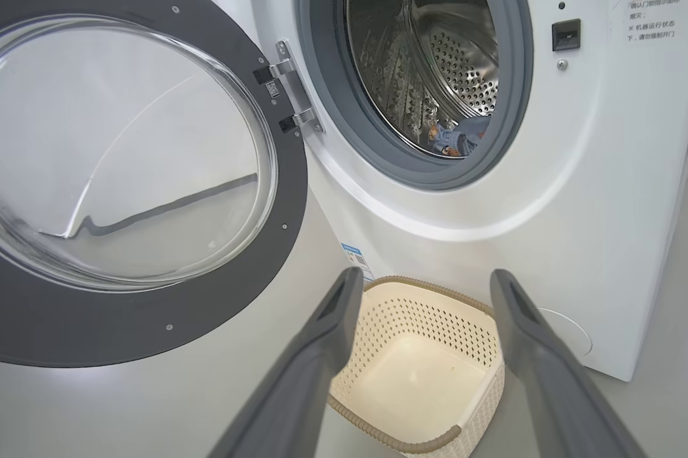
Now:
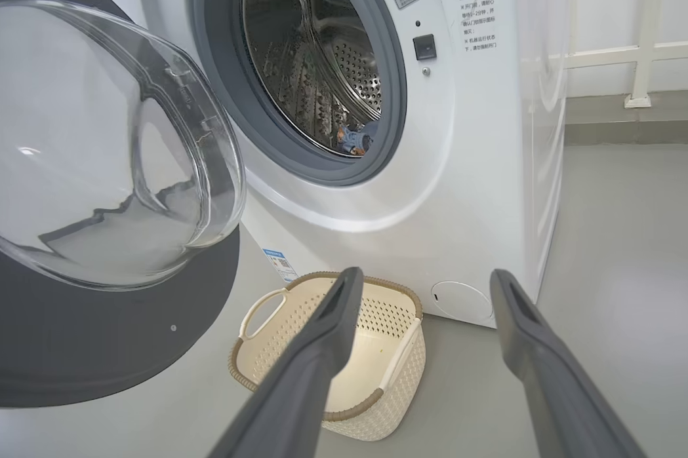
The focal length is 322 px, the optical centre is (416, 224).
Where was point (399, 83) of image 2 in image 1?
[523, 76]
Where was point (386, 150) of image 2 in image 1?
[495, 151]
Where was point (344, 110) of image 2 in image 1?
[435, 104]
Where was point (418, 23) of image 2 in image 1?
[561, 6]
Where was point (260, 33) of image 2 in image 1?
[360, 21]
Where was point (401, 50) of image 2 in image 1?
[533, 37]
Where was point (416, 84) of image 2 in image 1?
[544, 78]
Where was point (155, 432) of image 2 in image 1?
[229, 408]
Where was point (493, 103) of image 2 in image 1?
[655, 107]
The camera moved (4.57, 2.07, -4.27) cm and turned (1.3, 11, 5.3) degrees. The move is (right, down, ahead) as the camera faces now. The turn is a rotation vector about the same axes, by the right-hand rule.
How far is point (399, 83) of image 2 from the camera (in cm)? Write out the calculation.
Same point in image 1: (523, 76)
Lens distortion: small
Without the rotation = (523, 76) rotated by (-1.3, -11, -5.3) degrees = (444, 84)
Parallax in x = 444 - 399 = 45 px
Pixels from centre = 444 - 416 = 28 px
Depth = (focal length * move right - pixels from centre * move ahead) / parallax = (322 * 4.57 - 28 * (-4.27)) / 45 = (1471.54 - (-119.56)) / 45 = 1591.1 / 45 = 35.4 cm
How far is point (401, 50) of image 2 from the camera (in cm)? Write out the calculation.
Same point in image 1: (533, 37)
Lens distortion: small
Without the rotation = (533, 37) rotated by (-1.3, -11, -5.3) degrees = (450, 48)
Parallax in x = 450 - 401 = 49 px
Pixels from centre = 450 - 416 = 34 px
Depth = (focal length * move right - pixels from centre * move ahead) / parallax = (322 * 4.57 - 34 * (-4.27)) / 49 = (1471.54 - (-145.18)) / 49 = 1616.72 / 49 = 33.0 cm
